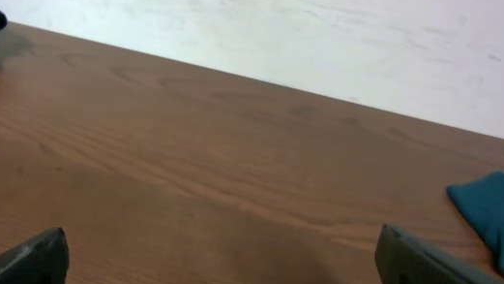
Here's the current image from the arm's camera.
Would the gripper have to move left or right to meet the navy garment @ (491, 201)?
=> right
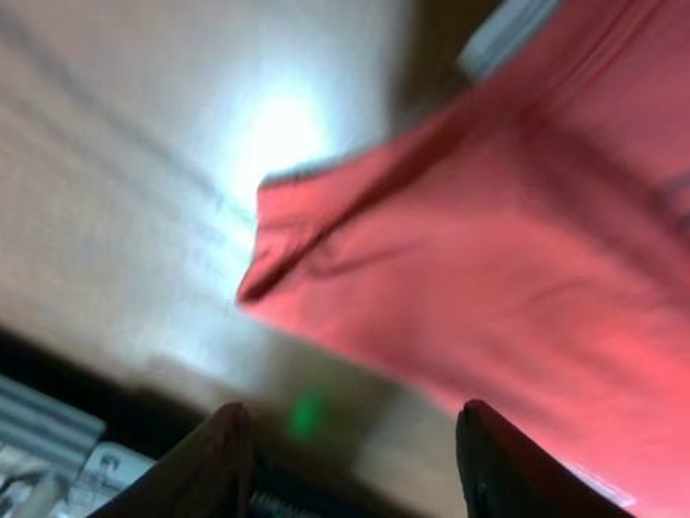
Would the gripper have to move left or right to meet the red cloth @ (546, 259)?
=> right
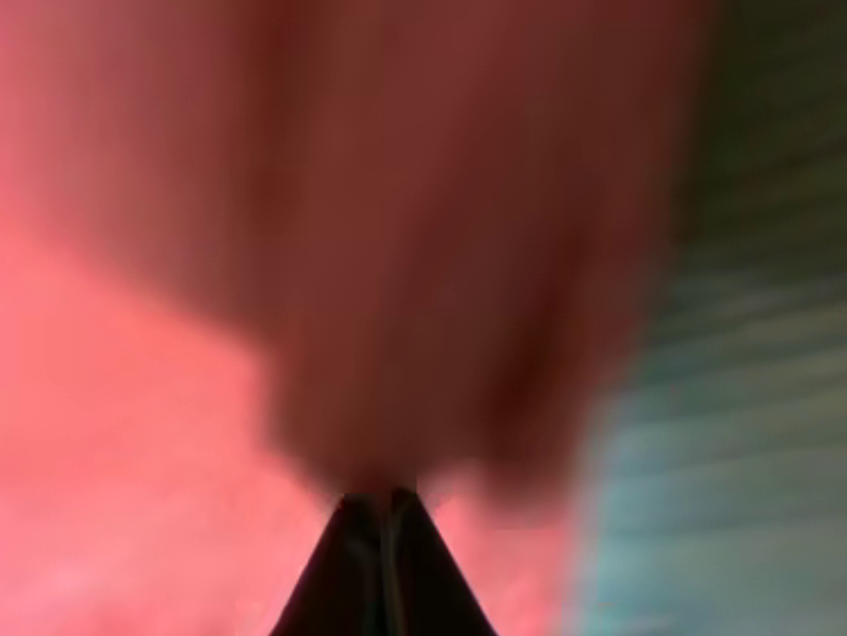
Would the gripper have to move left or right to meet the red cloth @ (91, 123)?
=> left
